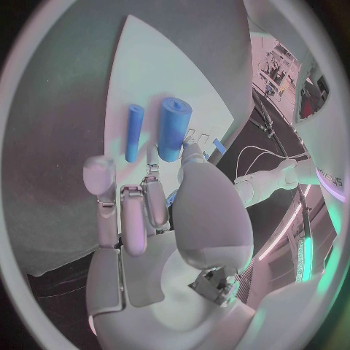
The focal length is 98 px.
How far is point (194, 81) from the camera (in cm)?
10.1
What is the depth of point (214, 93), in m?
0.138
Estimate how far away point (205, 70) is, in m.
0.097
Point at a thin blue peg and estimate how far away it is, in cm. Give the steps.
Location: (134, 131)
Opposite edges: (131, 162), (136, 105)
Size in pixels = sqrt((136 - 131)**2 + (162 - 105)**2) = 57 px
True size ~ 4.9 cm
Distance = focal length * true size / size in pixels = 98 * 4.9 / 57 = 8.4 cm
